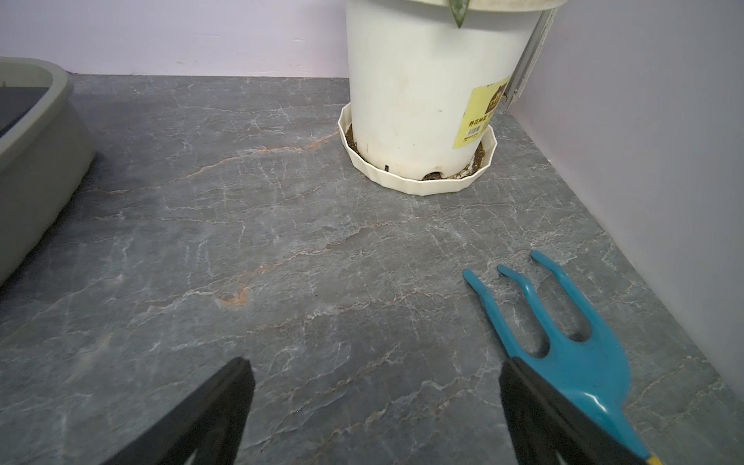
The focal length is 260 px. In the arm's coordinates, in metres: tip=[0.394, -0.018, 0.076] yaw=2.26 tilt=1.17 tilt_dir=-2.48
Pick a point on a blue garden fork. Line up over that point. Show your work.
Blue garden fork: pixel (585, 369)
Spot straight below the gripper: (367, 404)
Error right in the picture: about 0.126 m
Error up in the picture: about 0.017 m
Picture right, in the arm's axes = (cos(yaw), sin(yaw)) = (cos(2.26), sin(2.26)) = (-0.636, 0.772)
Picture up, in the arm's axes = (-sin(yaw), cos(yaw)) = (-0.772, -0.636)
Move = error right * picture right + error up * picture up = 0.126 * (-0.636, 0.772) + 0.017 * (-0.772, -0.636) = (-0.093, 0.086) m
New position = tip + move = (0.394, -0.018) + (-0.093, 0.086) = (0.301, 0.068) m
Distance to move = sqrt((-0.093)^2 + 0.086^2) = 0.127 m
Lined up already (within 0.02 m)? 0.127 >= 0.02, so no
